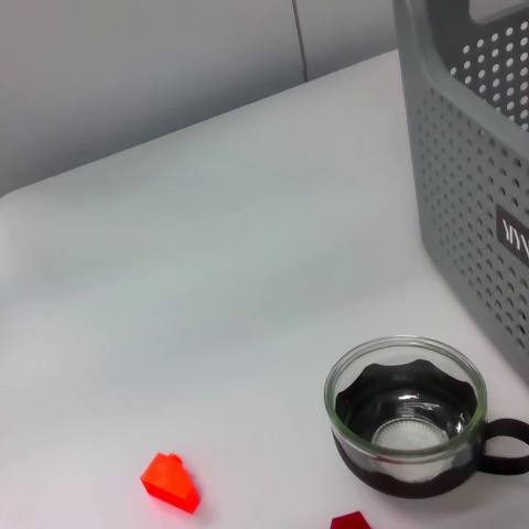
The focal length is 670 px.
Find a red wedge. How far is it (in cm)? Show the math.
Pixel: (171, 483)
Endpoints: (150, 465), (199, 501)
Span in the image = √((199 − 150)² + (501 − 465)²) = 61 px
Real span ≈ 3.3 cm
Distance = focal length × real span / span in the image = 670 × 3.3 / 61 = 36.2 cm
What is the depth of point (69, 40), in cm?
66.6
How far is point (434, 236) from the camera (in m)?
0.413
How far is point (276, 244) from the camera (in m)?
0.510
